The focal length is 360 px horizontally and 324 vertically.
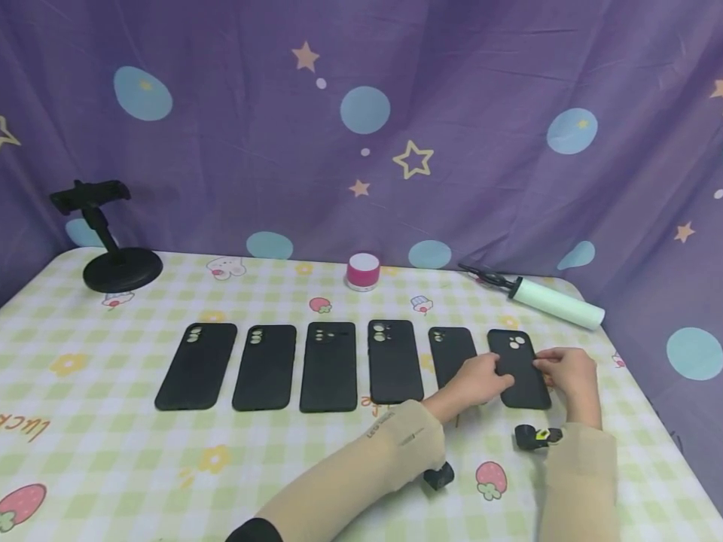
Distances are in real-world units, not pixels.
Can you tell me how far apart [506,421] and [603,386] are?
0.648 ft

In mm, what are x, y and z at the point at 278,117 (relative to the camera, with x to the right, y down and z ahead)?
(-118, -246, 533)

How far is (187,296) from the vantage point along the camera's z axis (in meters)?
0.633

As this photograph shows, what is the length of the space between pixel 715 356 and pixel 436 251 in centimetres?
45.7

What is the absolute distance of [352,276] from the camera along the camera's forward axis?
0.654 metres

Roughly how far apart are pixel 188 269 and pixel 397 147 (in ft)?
1.454

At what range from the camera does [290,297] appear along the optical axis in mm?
645

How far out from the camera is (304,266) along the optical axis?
71.0cm

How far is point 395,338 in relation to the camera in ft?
1.920

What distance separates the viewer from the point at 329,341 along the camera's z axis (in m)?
0.570

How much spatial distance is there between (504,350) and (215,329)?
1.533ft

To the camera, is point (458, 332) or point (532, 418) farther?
point (458, 332)

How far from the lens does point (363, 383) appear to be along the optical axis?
1.703 ft

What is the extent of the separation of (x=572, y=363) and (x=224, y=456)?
0.467m

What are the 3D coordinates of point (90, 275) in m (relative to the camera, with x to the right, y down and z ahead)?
(-0.458, 0.009, 0.656)

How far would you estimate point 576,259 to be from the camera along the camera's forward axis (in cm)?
70.0

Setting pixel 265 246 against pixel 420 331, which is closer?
pixel 420 331

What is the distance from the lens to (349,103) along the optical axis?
510 mm

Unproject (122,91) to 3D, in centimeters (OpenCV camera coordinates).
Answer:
(-31.6, -26.6, 51.0)

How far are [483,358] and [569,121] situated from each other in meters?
0.417

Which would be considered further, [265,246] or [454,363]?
[265,246]
